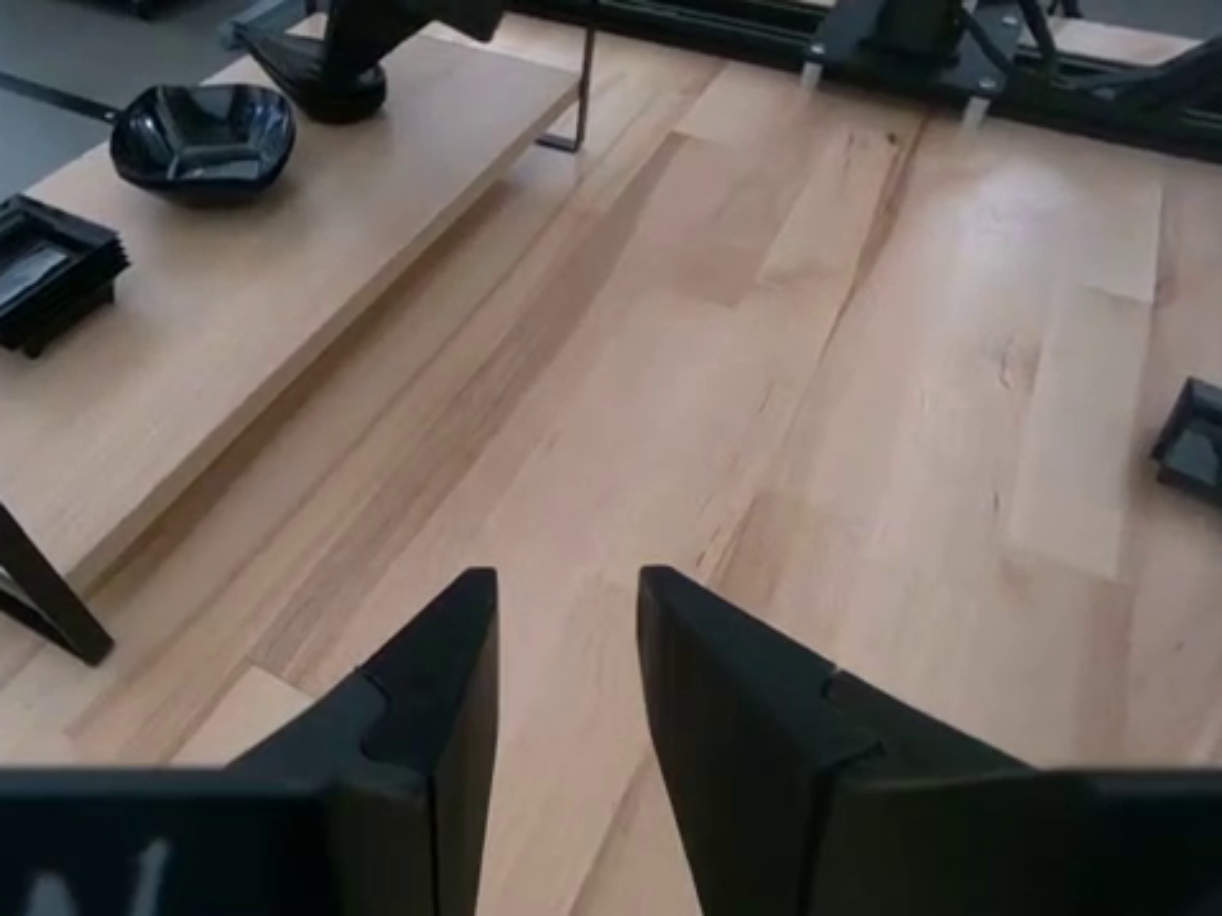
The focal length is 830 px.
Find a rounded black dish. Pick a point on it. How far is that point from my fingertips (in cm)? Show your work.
Where the fingertips would meet: pixel (575, 611), depth ≈ 11.0 cm
Rounded black dish: pixel (200, 149), depth ≈ 38.6 cm
Ahead = object depth - fingertip depth = 38.6 - 11.0 = 27.6 cm
Right of the fingertips ≈ -15.1 cm
Down from the fingertips ≈ -16.8 cm
Straight-line distance = √(ahead² + right² + down²) = √(27.6² + (-15.1)² + (-16.8)²) = 35.7 cm
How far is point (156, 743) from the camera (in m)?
0.276
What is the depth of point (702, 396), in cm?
37.8
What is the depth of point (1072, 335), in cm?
40.4
